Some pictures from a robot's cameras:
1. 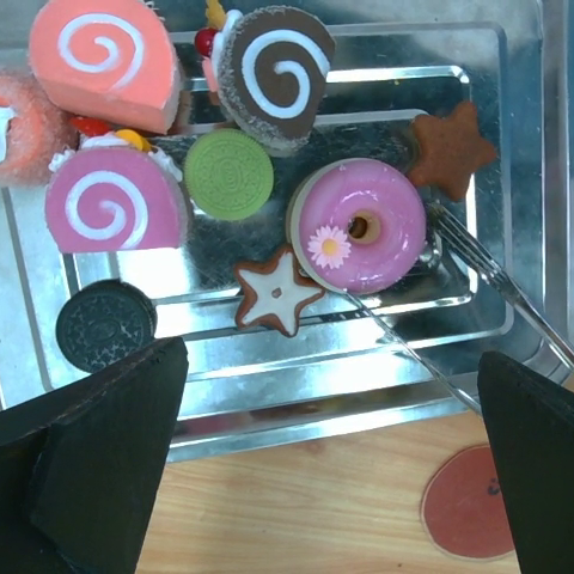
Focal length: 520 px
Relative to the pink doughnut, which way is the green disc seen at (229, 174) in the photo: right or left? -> Left.
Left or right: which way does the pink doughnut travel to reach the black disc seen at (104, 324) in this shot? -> Left.
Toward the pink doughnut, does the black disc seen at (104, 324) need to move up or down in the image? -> Up.
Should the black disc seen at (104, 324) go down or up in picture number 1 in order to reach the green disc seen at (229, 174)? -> Up.
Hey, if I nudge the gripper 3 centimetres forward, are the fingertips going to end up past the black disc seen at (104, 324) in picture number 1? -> No.
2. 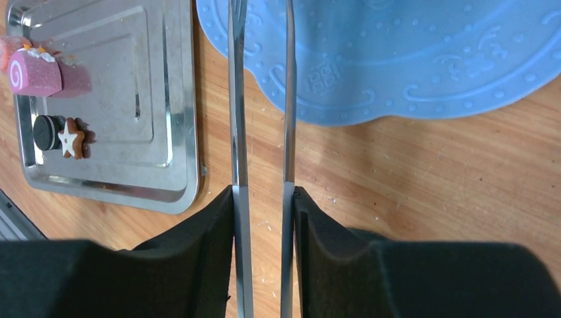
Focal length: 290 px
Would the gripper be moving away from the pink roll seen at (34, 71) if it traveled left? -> No.
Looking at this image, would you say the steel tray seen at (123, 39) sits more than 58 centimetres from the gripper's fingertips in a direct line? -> No.
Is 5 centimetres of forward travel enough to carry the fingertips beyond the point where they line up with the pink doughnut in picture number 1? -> No.
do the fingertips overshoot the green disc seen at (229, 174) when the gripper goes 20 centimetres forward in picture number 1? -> Yes.
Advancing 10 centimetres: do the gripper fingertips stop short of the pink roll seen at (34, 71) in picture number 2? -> Yes.
